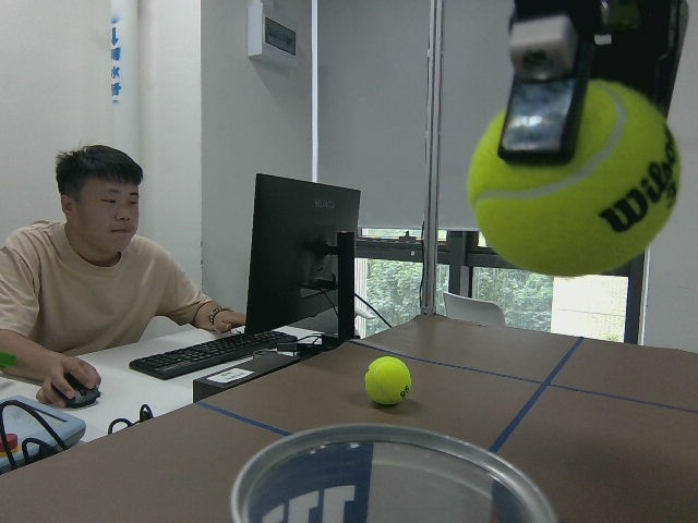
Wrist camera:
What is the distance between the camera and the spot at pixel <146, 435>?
61.8cm
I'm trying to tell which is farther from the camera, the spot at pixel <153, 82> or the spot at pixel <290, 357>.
The spot at pixel <153, 82>
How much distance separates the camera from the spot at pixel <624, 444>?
62.1cm
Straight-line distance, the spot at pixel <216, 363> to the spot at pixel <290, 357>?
25.4cm
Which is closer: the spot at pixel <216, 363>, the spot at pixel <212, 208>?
The spot at pixel <216, 363>
